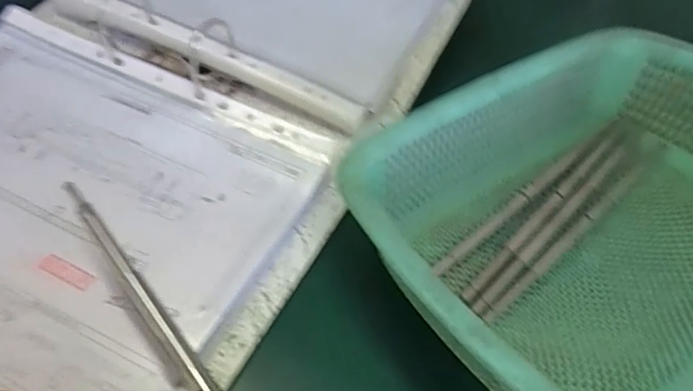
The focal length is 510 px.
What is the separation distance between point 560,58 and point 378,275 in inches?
7.90

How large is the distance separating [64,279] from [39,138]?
12.0 centimetres

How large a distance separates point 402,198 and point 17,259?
23.3 centimetres

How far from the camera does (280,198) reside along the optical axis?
0.343m

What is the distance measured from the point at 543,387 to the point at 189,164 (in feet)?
0.843

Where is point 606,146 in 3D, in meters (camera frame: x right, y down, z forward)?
(0.193, -0.036, 0.382)

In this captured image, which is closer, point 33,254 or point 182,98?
point 33,254

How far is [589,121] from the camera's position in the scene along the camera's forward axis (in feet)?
1.318

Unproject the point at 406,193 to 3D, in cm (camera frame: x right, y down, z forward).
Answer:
(3.9, -0.1, 33.7)

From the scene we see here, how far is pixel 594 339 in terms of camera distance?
0.294 meters

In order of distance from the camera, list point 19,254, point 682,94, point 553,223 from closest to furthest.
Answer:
point 19,254, point 553,223, point 682,94

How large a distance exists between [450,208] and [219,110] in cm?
18.2

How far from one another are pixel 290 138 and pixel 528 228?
0.174 m

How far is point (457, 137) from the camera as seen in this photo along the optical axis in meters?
0.343

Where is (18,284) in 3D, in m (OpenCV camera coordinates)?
(-0.185, 0.050, 0.290)

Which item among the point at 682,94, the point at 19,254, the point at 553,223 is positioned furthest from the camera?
the point at 682,94

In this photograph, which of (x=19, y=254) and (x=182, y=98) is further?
(x=182, y=98)

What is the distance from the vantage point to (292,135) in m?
0.371

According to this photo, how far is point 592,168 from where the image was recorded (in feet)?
1.213

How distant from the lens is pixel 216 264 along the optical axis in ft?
1.007

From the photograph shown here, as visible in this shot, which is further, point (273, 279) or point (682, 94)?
point (682, 94)

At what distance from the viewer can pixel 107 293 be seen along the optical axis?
11.45 inches

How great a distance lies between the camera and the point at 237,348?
291 millimetres
